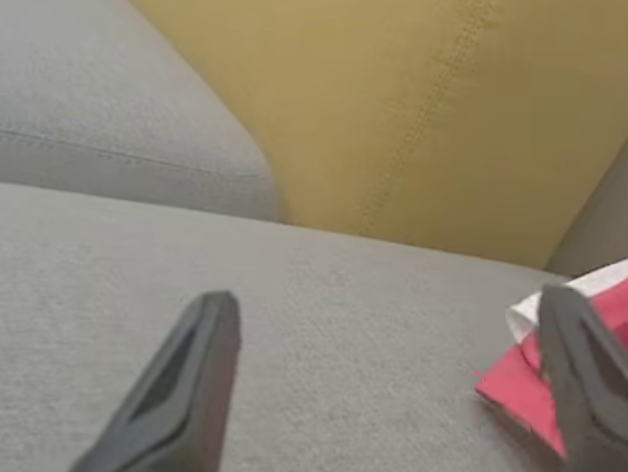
**Question:** Range to the surface at (188, 399)? (in centimetres) Just the number.
**Answer:** 8

**Question:** Please compare the surface at (352, 152) and the surface at (141, 267) and say which is nearer to the camera.
**Answer:** surface at (141, 267)

**Question:** The surface at (112, 78) is less than 40 cm from camera, true? (yes/no)
**Answer:** no

**Question:** Camera-to-surface at (507, 258) range? (in centimetres) Just the number.
**Answer:** 77

